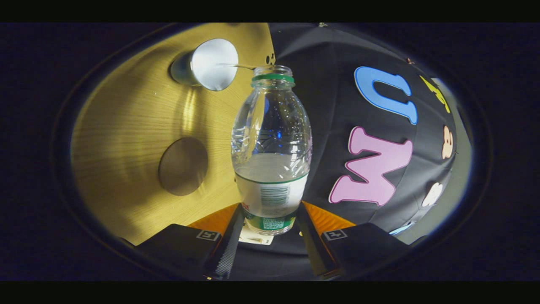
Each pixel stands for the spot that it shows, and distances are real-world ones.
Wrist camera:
[INFO] the point at (167, 228) / the point at (272, 190) distance: 9 cm.
[INFO] true distance the point at (263, 88) to the point at (219, 245): 12 cm.
[INFO] the point at (315, 237) depth estimate: 8 cm.
[INFO] the point at (326, 220) distance from lens: 10 cm.
